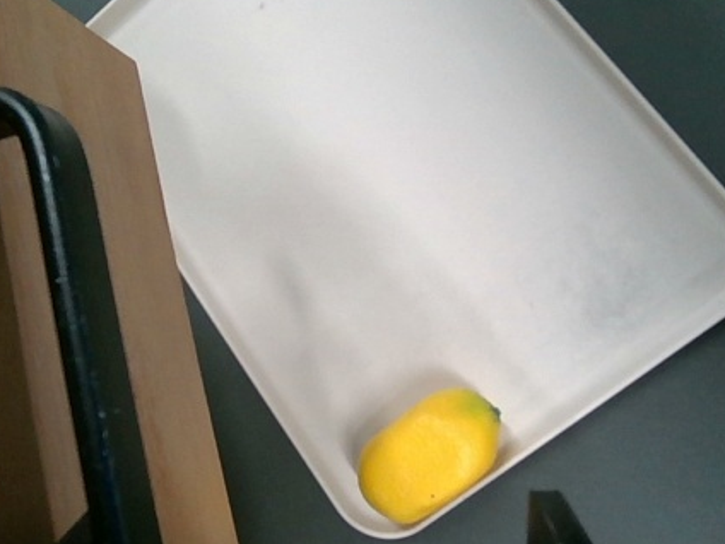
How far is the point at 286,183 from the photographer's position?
1.336ft

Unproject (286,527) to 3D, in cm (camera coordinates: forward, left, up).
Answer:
(39.4, 4.6, -15.4)

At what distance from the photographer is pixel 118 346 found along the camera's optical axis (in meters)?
0.129

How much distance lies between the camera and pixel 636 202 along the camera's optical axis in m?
0.355

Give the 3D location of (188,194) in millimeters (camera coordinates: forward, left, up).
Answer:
(424, 111, 50)

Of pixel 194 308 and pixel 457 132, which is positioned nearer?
pixel 457 132

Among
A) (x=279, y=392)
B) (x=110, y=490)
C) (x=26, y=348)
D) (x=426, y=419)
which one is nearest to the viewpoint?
(x=110, y=490)

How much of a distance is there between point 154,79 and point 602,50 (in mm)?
280

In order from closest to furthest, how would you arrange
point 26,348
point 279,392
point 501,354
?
point 26,348
point 501,354
point 279,392

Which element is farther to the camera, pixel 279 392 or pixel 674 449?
pixel 279 392

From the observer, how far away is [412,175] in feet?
1.271

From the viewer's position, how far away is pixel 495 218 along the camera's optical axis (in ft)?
1.226

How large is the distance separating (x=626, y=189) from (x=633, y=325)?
0.244 feet

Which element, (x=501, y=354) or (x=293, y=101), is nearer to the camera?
(x=501, y=354)

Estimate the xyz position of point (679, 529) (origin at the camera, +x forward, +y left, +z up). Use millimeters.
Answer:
(339, -166, -135)

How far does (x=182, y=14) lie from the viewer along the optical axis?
17.05 inches

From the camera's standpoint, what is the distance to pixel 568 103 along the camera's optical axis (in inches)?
14.46

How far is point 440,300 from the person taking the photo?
378 millimetres

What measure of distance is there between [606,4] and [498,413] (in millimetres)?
234

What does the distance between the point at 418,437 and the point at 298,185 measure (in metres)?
0.168

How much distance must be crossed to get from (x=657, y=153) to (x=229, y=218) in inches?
9.92

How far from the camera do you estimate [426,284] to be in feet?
1.249

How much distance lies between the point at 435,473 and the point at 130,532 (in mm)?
231
